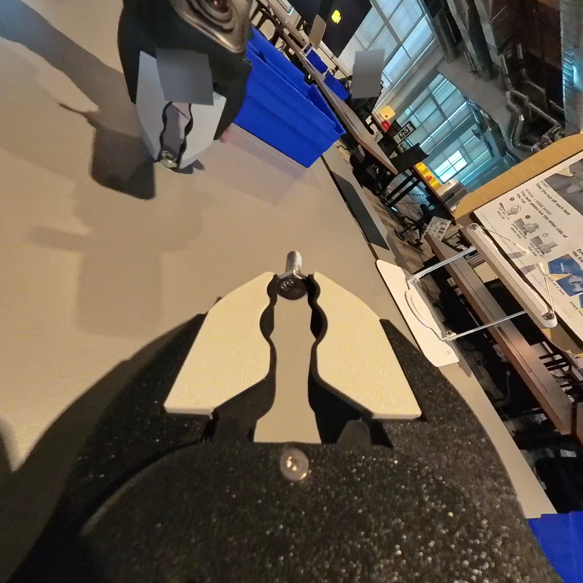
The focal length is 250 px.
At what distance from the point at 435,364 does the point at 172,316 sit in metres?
0.416

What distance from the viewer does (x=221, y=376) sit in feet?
0.229

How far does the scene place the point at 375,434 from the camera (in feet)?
0.204

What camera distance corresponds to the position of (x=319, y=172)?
23.39 inches

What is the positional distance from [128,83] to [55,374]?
22.4cm

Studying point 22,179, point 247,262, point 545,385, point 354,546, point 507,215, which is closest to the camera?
point 354,546

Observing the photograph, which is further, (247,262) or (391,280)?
(391,280)

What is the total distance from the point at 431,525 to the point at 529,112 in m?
7.687

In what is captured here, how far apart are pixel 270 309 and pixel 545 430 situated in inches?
82.37

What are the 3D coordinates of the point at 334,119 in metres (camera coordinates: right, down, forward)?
(0.092, -0.364, 0.521)

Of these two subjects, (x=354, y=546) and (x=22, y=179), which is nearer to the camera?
(x=354, y=546)

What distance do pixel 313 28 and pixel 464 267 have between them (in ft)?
10.402

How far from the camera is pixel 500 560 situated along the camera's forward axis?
38mm

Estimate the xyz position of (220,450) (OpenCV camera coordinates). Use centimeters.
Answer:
(-1.4, 3.2, 5.0)

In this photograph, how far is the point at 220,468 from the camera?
0.048 meters

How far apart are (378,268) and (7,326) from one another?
484mm

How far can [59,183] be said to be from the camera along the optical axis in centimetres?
18.5

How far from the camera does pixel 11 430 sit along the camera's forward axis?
11.1 centimetres

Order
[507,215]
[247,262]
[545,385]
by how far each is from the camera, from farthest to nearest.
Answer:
[545,385]
[507,215]
[247,262]

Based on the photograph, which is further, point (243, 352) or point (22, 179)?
point (22, 179)

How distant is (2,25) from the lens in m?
0.232

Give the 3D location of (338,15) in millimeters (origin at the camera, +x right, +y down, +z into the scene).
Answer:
(881, -5080, 4540)

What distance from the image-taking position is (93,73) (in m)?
0.275
